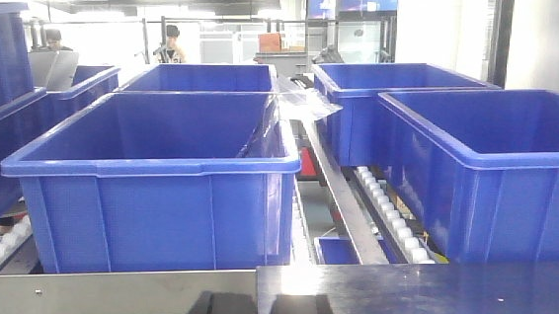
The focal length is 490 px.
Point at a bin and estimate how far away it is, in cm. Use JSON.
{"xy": [140, 184], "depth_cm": 56.8}
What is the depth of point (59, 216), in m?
0.586
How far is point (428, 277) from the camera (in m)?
0.552
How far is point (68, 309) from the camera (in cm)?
63.3
